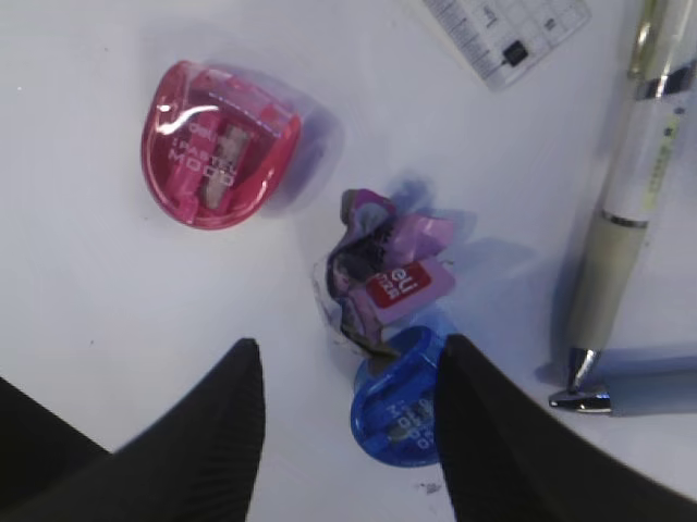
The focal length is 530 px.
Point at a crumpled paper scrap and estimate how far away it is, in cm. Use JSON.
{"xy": [376, 278], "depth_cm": 13.5}
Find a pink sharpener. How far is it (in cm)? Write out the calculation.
Pixel: (218, 147)
Edge pixels: (186, 225), (244, 77)
Size in the image = √((244 − 186)² + (225 − 77)²) = 159 px
Real size ≈ 4.2 cm
Distance = focal length × real size ÷ size in the image = 530 × 4.2 ÷ 159 = 14.0 cm
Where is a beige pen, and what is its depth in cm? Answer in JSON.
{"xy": [637, 195], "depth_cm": 13.9}
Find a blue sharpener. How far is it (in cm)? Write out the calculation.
Pixel: (401, 400)
Edge pixels: (391, 465), (406, 328)
Size in the image = √((406 − 391)² + (465 − 328)²) = 138 px
Real size ≈ 4.2 cm
Distance = focal length × real size ÷ size in the image = 530 × 4.2 ÷ 138 = 16.1 cm
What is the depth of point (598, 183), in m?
0.148
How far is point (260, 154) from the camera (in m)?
0.139
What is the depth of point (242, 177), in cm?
14.1
